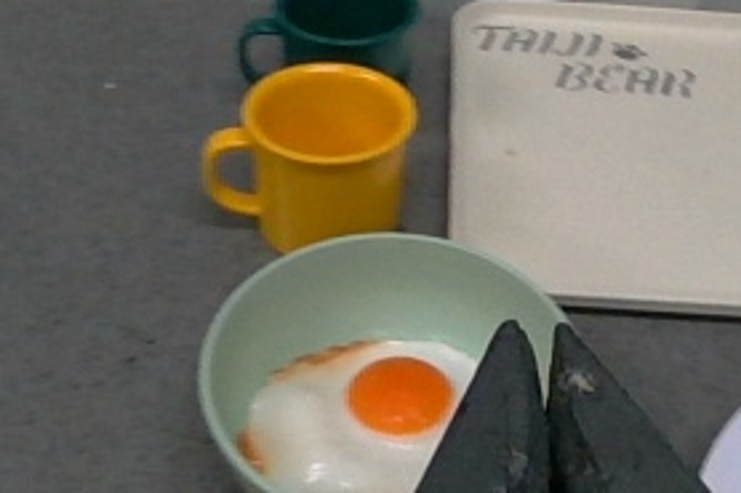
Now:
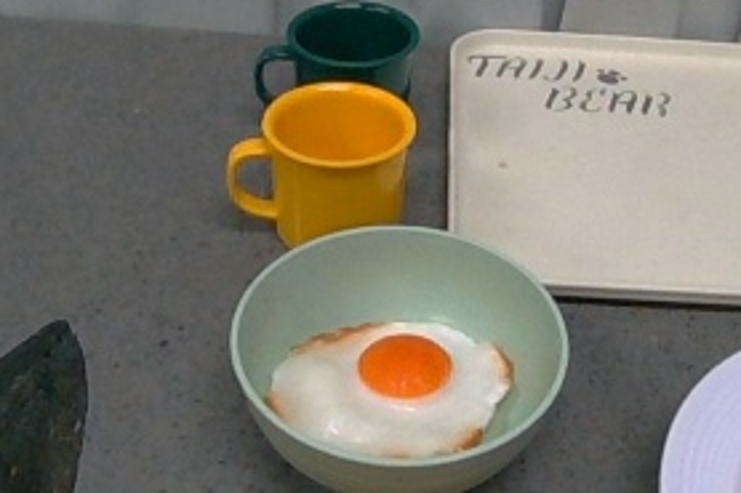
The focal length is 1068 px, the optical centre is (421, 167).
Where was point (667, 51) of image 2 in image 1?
[691, 25]
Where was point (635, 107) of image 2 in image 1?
[656, 87]
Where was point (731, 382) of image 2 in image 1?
out of view
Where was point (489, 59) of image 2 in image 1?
[495, 31]
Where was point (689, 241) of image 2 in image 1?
[715, 242]
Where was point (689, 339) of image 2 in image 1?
[716, 357]
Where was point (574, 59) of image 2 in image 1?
[589, 32]
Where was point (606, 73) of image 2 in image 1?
[623, 47]
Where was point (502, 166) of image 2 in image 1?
[509, 154]
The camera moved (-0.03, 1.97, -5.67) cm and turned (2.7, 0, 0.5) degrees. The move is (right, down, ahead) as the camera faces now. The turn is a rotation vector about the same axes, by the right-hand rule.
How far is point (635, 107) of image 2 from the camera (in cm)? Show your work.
Match in image 1: (656, 87)
Lens distortion: small
Without the rotation = (656, 87) rotated by (-2.7, 0, -0.5) degrees = (655, 135)
Shift in y = 135 - 107 = 28 px
Pixels from centre = 135 - 167 = -32 px
Depth = (focal length * move down - pixels from centre * move ahead) / shift = (1068 * 1.97 - (-32) * (-5.67)) / 28 = (2103.96 - 181.44) / 28 = 1922.52 / 28 = 68.7 cm
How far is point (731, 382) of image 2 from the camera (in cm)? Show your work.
Match in image 1: out of view, so can't triangulate
Depth by eye: about 44.4 cm
